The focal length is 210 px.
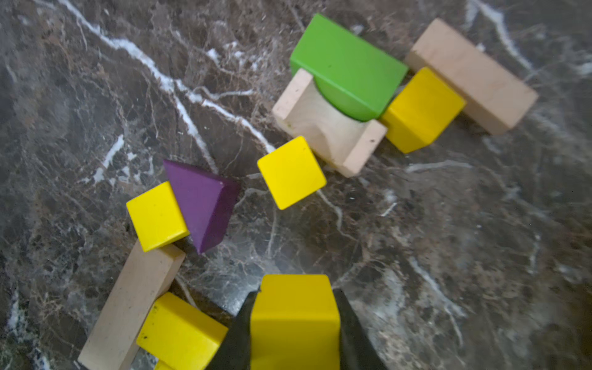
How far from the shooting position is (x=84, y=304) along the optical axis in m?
0.15

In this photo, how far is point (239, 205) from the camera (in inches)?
5.84

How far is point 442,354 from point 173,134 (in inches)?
9.12

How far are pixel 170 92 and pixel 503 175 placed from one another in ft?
0.78

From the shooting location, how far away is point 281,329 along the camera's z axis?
7.1 cm

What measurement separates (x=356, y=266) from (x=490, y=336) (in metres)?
0.09

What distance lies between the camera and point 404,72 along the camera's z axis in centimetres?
11.4

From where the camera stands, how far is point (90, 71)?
0.529 ft

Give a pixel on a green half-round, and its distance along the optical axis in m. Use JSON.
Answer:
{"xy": [346, 67], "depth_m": 0.116}

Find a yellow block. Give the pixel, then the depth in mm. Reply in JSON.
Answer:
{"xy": [295, 319], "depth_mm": 71}

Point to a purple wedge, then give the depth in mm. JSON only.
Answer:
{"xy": [205, 205], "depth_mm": 120}

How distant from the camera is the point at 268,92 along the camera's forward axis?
5.89 inches

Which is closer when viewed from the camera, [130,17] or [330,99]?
[330,99]

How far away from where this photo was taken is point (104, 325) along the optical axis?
137 mm

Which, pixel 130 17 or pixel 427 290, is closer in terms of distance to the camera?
pixel 427 290

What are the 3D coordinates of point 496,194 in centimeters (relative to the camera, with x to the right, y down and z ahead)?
(13.2, 0.7, 13.5)

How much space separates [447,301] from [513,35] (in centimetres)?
17.0

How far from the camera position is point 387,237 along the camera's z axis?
0.458 feet

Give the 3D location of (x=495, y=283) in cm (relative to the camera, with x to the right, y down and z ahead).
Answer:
(13.0, 6.0, 13.3)
